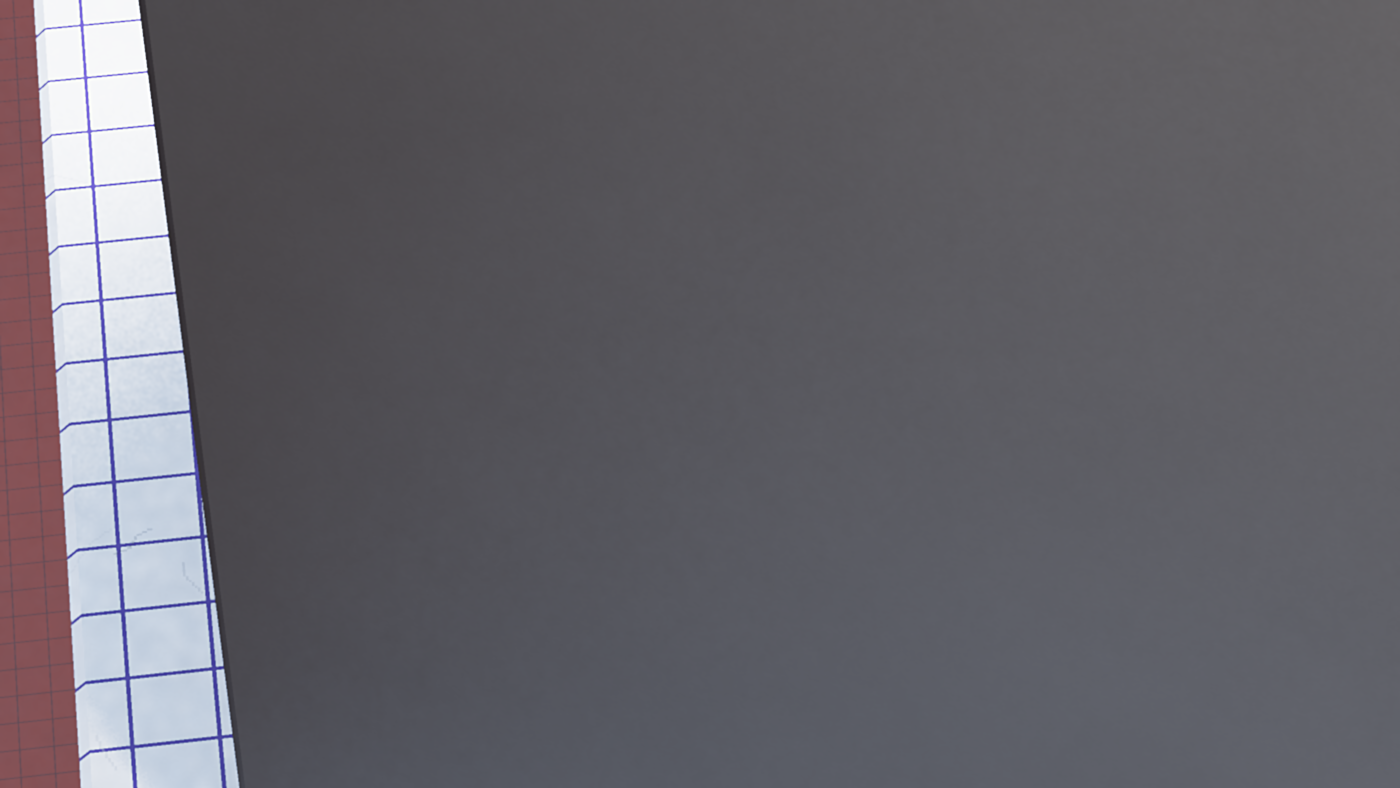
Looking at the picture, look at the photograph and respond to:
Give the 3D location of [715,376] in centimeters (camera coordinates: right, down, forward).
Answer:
(0.2, -0.2, 58.0)

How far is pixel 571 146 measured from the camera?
555mm

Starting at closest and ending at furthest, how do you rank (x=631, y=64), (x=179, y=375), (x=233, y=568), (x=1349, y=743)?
1. (x=631, y=64)
2. (x=1349, y=743)
3. (x=233, y=568)
4. (x=179, y=375)

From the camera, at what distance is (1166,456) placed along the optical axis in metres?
0.56

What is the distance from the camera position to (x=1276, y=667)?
590 mm

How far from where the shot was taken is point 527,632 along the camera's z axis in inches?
25.04

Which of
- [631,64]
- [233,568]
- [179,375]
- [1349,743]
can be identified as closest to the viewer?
[631,64]

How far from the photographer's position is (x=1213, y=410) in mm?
555

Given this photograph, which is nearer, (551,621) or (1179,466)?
(1179,466)

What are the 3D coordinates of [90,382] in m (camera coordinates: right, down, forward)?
(-0.115, -0.002, 0.805)

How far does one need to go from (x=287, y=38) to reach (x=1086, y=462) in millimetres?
120

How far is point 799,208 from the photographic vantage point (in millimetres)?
551

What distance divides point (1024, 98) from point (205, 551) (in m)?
0.29

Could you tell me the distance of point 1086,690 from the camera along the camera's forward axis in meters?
0.61

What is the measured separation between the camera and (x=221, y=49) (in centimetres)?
56.2

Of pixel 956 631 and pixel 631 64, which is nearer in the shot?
pixel 631 64

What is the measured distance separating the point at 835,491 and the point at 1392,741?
0.09 meters

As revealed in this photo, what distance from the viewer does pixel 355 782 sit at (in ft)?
2.23

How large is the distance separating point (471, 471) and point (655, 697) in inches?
1.99

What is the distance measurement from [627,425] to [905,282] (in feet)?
0.18

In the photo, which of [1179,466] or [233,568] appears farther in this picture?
[233,568]

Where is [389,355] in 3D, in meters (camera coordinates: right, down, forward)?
(-0.043, -0.005, 0.598)
